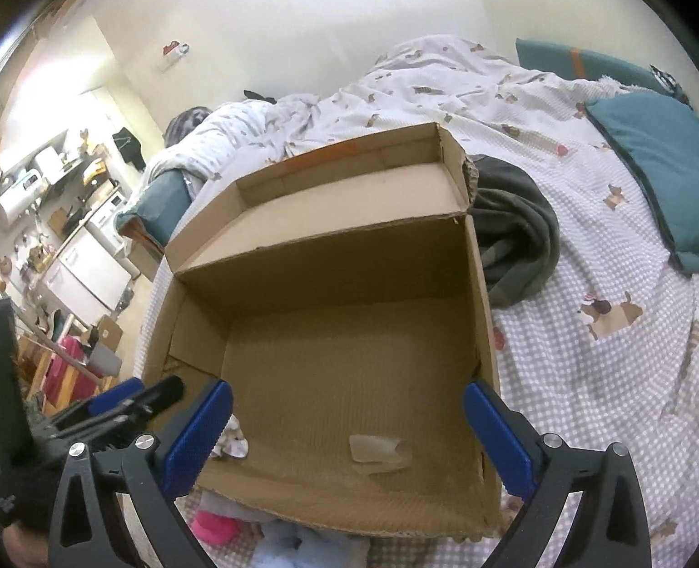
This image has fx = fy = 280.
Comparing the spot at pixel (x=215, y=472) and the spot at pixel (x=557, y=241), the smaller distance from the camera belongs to the spot at pixel (x=215, y=472).
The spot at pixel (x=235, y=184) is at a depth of 14.8 in.
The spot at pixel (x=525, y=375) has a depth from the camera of 7.5 in.
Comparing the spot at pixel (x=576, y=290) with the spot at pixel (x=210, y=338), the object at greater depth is the spot at pixel (x=210, y=338).
